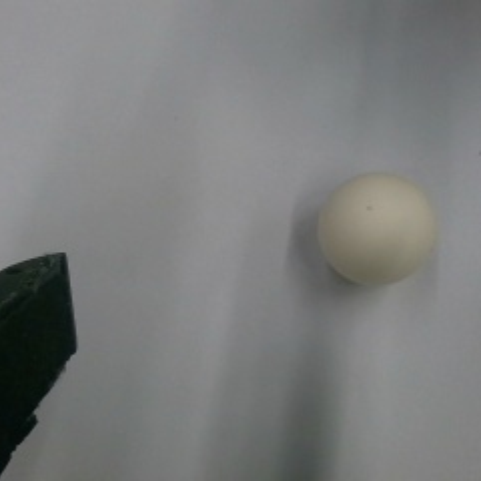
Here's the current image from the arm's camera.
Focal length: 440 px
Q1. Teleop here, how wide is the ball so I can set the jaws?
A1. 3.8 centimetres.

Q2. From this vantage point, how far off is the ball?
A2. 13.6 centimetres.

